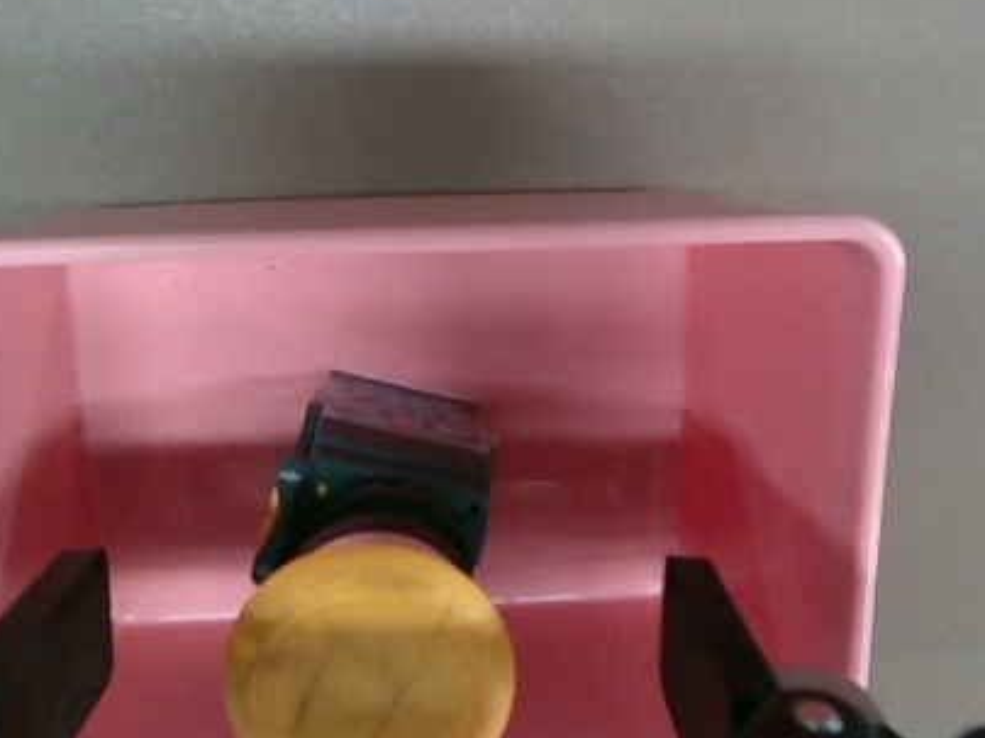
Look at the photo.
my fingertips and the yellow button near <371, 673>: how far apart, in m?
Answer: about 0.044 metres
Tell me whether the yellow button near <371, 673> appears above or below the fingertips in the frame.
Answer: below
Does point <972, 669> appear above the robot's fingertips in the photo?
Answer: no
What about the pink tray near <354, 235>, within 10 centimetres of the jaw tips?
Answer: yes
